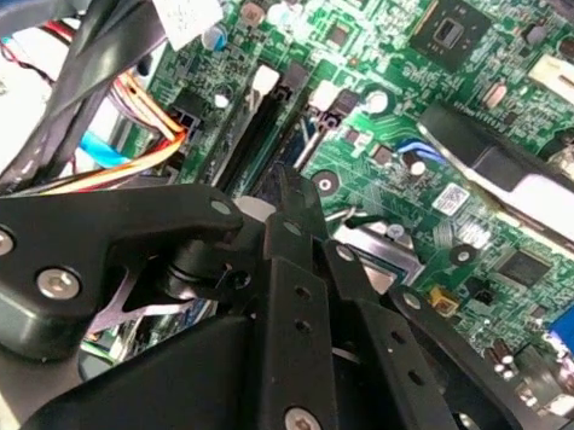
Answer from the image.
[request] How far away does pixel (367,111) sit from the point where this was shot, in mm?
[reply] Close to 189 mm.
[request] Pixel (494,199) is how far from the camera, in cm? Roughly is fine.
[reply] 14 cm from the camera.
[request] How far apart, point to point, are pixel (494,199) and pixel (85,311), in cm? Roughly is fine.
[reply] roughly 11 cm
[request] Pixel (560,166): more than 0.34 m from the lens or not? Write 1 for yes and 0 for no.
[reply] 0
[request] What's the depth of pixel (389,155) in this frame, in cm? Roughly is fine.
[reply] About 20 cm from the camera.
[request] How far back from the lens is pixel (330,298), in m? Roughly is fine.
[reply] Roughly 0.11 m from the viewpoint.
